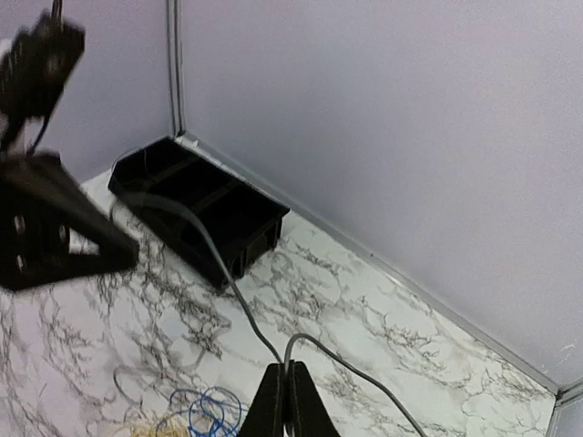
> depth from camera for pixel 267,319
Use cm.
About 48cm from the camera.
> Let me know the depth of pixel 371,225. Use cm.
That's 59cm.
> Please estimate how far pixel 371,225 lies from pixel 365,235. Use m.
I get 0.03m.
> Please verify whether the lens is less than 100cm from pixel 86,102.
Yes.
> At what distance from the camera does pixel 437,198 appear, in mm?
That's 462mm.
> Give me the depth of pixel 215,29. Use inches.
That's 24in.
